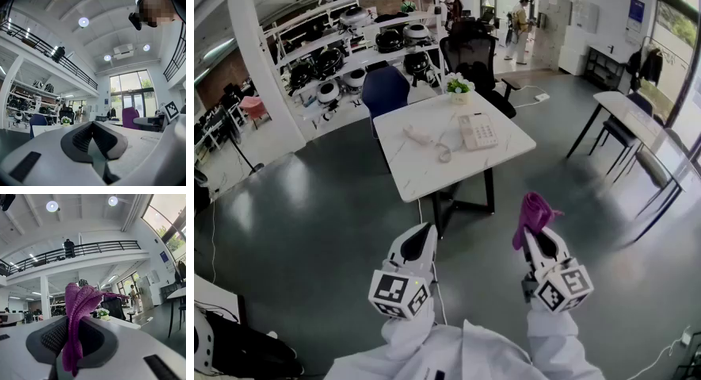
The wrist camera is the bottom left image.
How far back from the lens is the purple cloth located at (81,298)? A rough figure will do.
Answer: 10 cm.
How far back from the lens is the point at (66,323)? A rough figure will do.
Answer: 9 cm.
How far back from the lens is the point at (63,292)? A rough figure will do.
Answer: 239 cm.
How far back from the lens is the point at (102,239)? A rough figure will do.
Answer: 347 cm.
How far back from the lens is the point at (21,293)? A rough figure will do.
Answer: 329 cm.
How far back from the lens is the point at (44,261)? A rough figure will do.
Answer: 261 cm.
